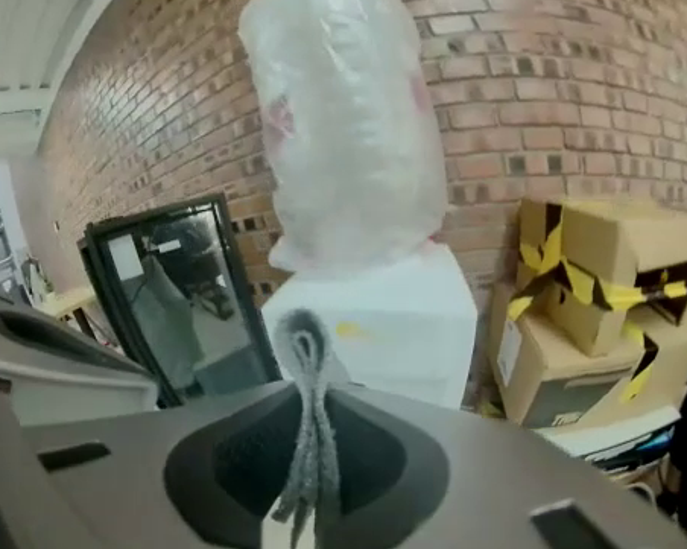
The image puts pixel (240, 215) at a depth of 26.0 in.
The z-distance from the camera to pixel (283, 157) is 11.0 in.
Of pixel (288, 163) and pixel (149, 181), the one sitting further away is pixel (149, 181).
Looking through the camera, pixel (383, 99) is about 9.0 in away.
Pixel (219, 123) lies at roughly 21.9 in from the camera.
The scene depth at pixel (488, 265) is 21.1 in.
